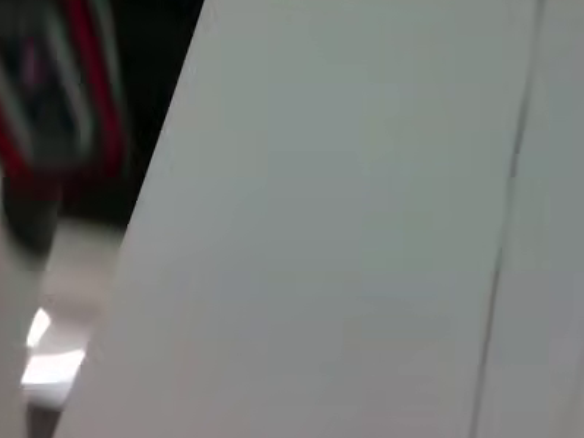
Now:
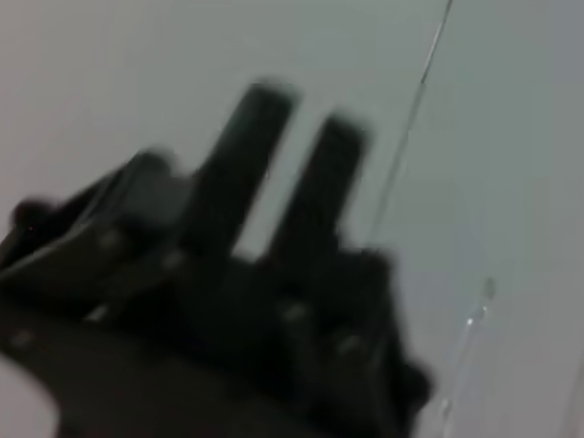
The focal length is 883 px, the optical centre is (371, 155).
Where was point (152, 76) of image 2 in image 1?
[284, 339]
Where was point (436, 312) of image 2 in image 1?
out of view
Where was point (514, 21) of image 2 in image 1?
out of view
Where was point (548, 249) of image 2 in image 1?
out of view
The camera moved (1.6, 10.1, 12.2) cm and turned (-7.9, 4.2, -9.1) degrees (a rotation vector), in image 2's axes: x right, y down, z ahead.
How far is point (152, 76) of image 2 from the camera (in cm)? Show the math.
In image 1: (284, 339)
Lens distortion: small
Corrected for the turn = (284, 339) rotated by (7.9, -4.2, 9.1) degrees = (202, 196)
Shift in y = 196 - 76 = 120 px
Pixels from centre = 196 - 155 = 41 px
Depth = (focal length * move down - pixels from centre * move ahead) / shift = (883 * 10.1 - 41 * 12.2) / 120 = (8918.3 - 500.2) / 120 = 8418.1 / 120 = 70.2 cm
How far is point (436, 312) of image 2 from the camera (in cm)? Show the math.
In image 1: out of view, so can't triangulate
Depth by eye: about 67.9 cm
